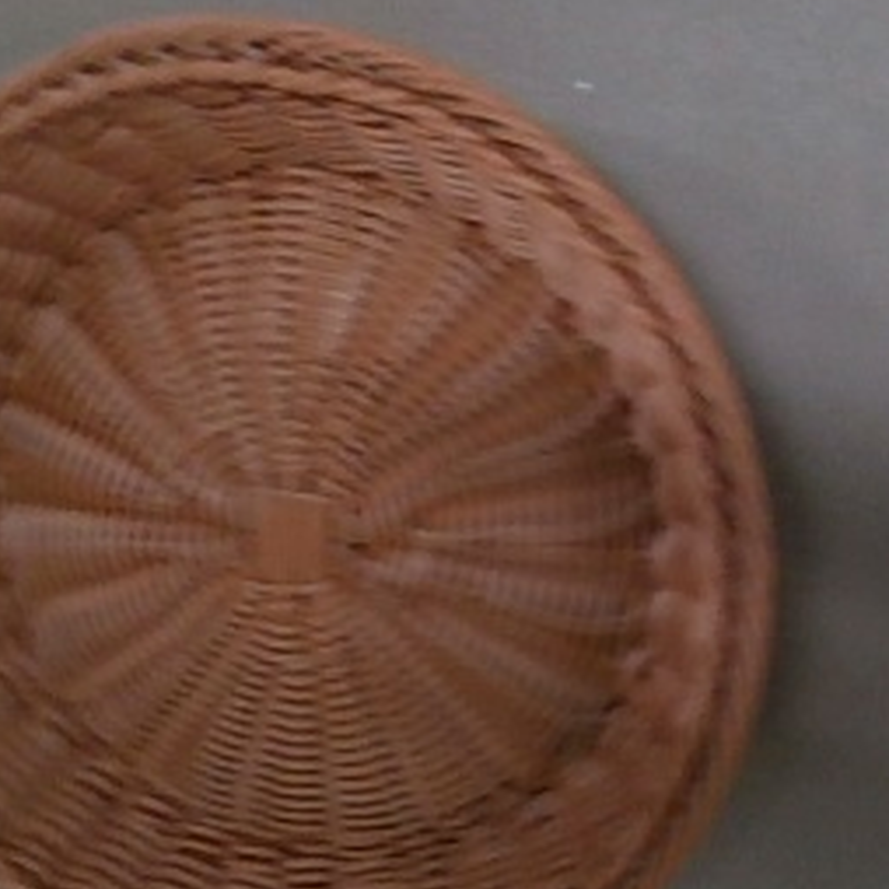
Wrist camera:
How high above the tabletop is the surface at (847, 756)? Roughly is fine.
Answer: Approximately 0cm
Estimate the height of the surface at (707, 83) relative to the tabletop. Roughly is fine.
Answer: Approximately 0cm
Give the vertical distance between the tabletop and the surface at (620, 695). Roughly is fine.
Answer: Approximately 2cm
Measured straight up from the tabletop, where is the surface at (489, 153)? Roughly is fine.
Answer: Approximately 6cm
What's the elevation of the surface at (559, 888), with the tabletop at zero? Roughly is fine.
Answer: Approximately 4cm
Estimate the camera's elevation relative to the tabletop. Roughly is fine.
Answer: Approximately 40cm
